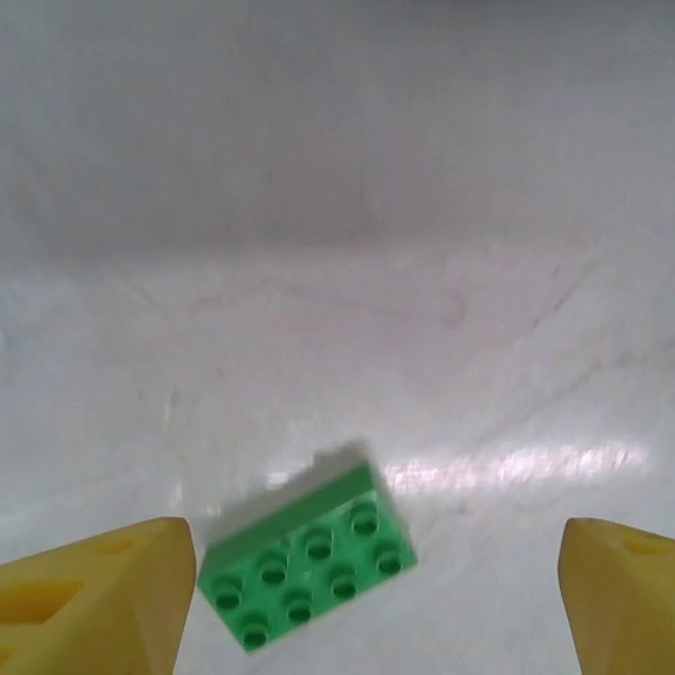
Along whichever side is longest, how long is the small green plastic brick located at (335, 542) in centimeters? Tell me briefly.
Around 6.3 centimeters, longest side.
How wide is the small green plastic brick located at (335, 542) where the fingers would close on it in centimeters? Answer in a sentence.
I'd say 3.5 centimeters.
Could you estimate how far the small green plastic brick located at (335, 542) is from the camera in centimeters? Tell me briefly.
Looks like 17.3 centimeters.
